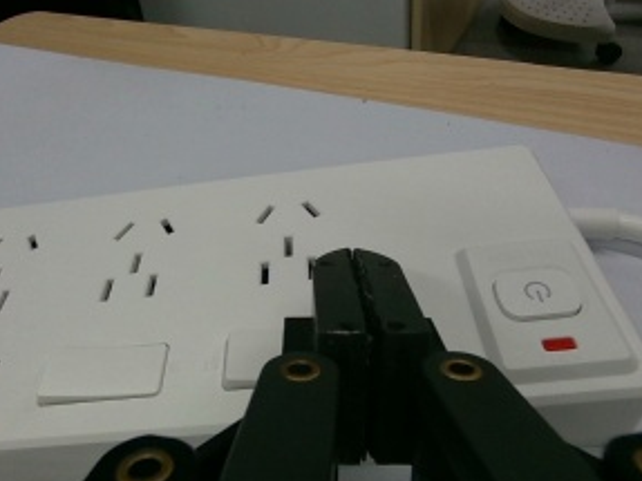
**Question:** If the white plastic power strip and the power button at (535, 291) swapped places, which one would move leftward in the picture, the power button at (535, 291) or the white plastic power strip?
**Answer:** the power button

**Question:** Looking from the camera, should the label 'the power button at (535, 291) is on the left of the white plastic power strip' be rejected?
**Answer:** yes

